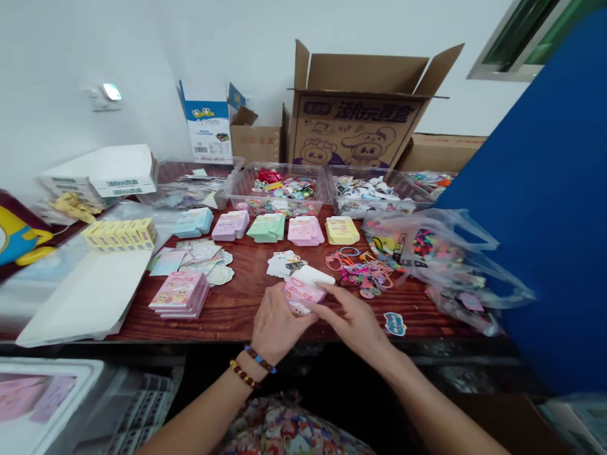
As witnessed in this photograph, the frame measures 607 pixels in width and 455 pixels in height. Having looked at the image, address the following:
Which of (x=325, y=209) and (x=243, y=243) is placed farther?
(x=325, y=209)

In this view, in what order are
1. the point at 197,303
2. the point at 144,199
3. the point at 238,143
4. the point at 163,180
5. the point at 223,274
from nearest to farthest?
1. the point at 197,303
2. the point at 223,274
3. the point at 144,199
4. the point at 163,180
5. the point at 238,143

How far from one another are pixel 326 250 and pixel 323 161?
0.725 m

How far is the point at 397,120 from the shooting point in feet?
2.844

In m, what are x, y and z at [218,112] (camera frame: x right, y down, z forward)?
(-0.425, -0.764, 0.947)

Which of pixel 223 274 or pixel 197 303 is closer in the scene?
pixel 197 303

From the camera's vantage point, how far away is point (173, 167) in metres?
0.869

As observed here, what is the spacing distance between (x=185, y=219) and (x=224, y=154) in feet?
2.272

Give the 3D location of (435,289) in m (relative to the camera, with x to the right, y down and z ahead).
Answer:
(0.302, 0.191, 0.489)

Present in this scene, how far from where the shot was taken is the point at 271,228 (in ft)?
1.932

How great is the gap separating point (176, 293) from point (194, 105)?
1.165m

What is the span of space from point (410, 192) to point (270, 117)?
1041 millimetres

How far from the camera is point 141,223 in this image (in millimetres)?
481

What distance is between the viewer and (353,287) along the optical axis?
0.492 metres

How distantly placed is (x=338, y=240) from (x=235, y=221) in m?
0.324

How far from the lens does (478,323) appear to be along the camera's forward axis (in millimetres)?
410

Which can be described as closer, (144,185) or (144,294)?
(144,294)

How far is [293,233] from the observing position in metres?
0.600

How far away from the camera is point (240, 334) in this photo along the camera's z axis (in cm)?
36.5

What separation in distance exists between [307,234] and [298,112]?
0.756 metres

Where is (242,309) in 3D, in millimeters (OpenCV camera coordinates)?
(-128, 228, 403)

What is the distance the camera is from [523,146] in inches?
19.06

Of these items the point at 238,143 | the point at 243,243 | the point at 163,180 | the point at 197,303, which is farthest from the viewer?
the point at 238,143
